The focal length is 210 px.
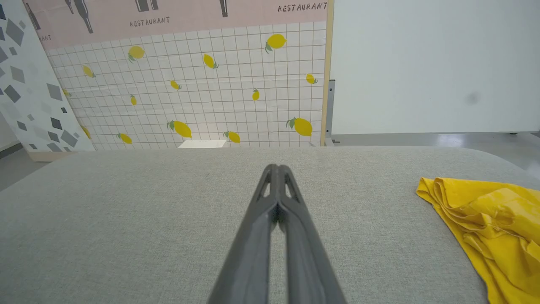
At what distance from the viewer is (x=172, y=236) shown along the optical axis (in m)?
0.262

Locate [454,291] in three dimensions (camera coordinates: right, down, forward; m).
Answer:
(0.174, 0.132, 0.187)

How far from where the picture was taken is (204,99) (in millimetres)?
954

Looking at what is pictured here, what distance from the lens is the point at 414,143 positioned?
1.138 m

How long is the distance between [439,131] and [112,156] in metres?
1.421

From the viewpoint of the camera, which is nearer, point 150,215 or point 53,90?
point 150,215

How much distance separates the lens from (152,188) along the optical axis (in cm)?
35.2

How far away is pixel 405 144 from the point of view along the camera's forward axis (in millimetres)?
1147

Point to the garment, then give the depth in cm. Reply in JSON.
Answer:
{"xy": [498, 215], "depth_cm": 21.3}

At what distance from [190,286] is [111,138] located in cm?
124.0

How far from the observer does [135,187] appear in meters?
0.358

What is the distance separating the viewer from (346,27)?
0.905 meters

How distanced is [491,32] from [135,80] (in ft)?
5.240

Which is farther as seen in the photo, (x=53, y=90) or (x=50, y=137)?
(x=50, y=137)

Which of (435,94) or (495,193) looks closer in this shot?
(495,193)

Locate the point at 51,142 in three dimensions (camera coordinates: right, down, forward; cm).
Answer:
(-132.9, -5.6, 120.6)

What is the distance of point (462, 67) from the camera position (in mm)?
928

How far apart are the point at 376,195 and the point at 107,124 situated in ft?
4.261
